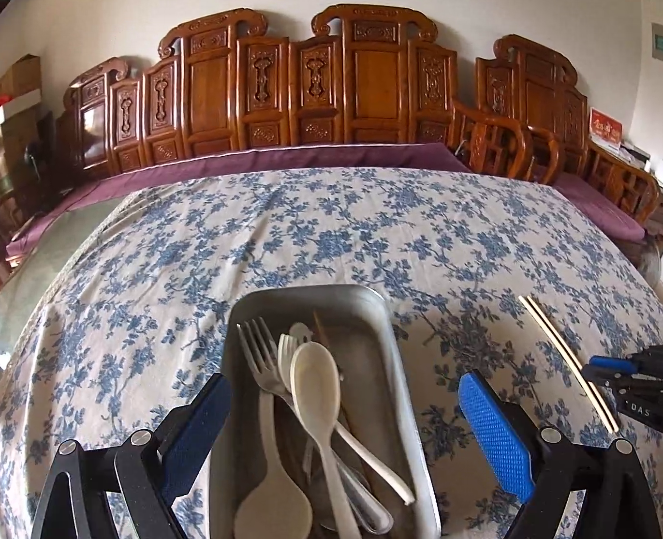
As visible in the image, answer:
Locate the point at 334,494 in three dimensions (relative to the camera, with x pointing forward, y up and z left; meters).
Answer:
(0.145, -0.137, 0.000)

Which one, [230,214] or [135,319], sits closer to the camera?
[135,319]

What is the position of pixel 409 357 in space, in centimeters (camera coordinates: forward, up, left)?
(24.8, -7.7, -6.9)

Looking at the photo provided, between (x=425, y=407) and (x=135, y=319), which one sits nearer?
(x=425, y=407)

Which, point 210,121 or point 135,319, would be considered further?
point 210,121

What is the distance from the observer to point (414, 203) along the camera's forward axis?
474 mm

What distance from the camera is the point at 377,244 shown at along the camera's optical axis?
1.256ft

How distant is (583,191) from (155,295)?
1.402 meters

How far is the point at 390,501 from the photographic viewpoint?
0.154 metres

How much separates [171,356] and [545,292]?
0.435 metres

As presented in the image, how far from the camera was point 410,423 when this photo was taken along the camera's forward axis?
15.4 centimetres

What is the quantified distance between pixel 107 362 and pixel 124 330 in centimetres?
4.5

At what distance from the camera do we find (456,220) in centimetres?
43.3

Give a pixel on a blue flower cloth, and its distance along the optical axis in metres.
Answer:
[347,234], 0.402 metres

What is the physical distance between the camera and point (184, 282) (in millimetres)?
336

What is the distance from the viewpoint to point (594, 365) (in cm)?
19.7

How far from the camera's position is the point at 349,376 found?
23.4 cm

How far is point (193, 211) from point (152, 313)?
0.795 feet
